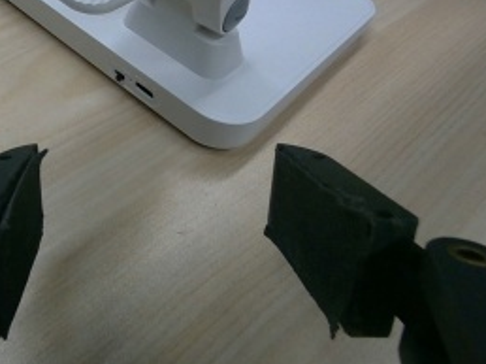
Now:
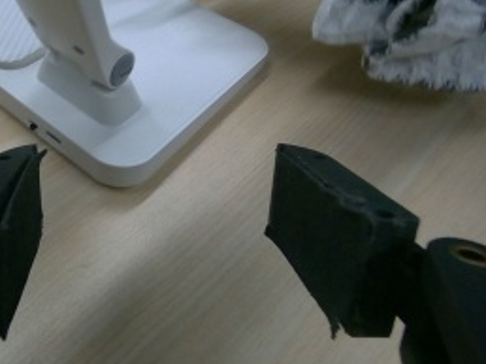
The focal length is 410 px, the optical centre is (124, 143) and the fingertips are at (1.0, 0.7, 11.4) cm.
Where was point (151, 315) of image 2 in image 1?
[264, 293]
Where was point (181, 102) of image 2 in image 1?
[286, 60]
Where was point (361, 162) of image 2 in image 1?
out of view
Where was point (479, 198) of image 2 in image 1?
out of view
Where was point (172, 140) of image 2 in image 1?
[281, 99]
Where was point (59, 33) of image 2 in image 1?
out of view
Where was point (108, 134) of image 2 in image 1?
[209, 88]
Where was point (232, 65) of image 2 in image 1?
[339, 23]
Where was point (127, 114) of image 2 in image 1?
[230, 67]
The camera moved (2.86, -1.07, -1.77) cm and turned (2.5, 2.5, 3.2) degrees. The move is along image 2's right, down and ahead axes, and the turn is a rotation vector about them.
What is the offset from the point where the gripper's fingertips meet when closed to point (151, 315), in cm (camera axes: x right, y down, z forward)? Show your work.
In image 1: (264, 293)
Lens distortion: small
With the camera's turn undone = (264, 293) rotated by (-2.5, -2.5, -3.2) degrees = (255, 304)
Parallax in x = 255 - 151 = 104 px
Pixels from centre = 255 - 124 = 131 px
Depth = (focal length · move right - pixels from centre · move ahead) / parallax = (410 · 2.86 - 131 · (-1.77)) / 104 = (1172.6 - (-231.87)) / 104 = 1404.47 / 104 = 13.5 cm
Right of the camera = (x - centre x) · depth / focal length = (151 - 124) · 13.5 / 410 = 0.9 cm
Down from the camera = (y - centre y) · depth / focal length = (315 - 143) · 13.5 / 410 = 5.7 cm
Offset = (right, down, depth) - fingertips = (0.9, 5.7, 13.5) - (1.0, 0.7, 11.4) = (-0.1, 5.0, 2.1) cm
Is that point where the fingertips would close? no
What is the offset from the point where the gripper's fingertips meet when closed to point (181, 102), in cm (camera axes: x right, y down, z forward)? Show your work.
In image 1: (286, 60)
Lens distortion: small
With the camera's turn undone = (286, 60) rotated by (-2.5, -2.5, -3.2) degrees = (260, 71)
Parallax in x = 260 - 181 = 79 px
Pixels from centre = 260 - 124 = 136 px
Depth = (focal length · move right - pixels from centre · move ahead) / parallax = (410 · 2.86 - 136 · (-1.77)) / 79 = (1172.6 - (-240.72)) / 79 = 1413.32 / 79 = 17.9 cm
Right of the camera = (x - centre x) · depth / focal length = (181 - 124) · 17.9 / 410 = 2.5 cm
Down from the camera = (y - centre y) · depth / focal length = (102 - 143) · 17.9 / 410 = -1.8 cm
Offset = (right, down, depth) - fingertips = (2.5, -1.8, 17.9) - (1.0, 0.7, 11.4) = (1.5, -2.5, 6.5) cm
Is that point where the fingertips would close? no
